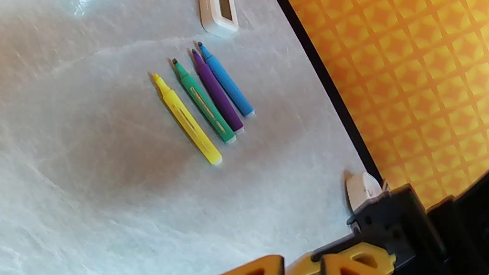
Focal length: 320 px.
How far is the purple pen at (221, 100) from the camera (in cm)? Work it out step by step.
Physical span ≈ 11.7 cm
Edges: (192, 52), (240, 132)
Span in pixels = √((240 − 192)² + (132 − 52)²) = 93 px
Depth = focal length × physical span / span in pixels = 320 × 11.7 / 93 = 40.3 cm
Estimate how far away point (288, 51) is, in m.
0.62
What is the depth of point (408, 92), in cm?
70.7
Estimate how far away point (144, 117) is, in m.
0.30
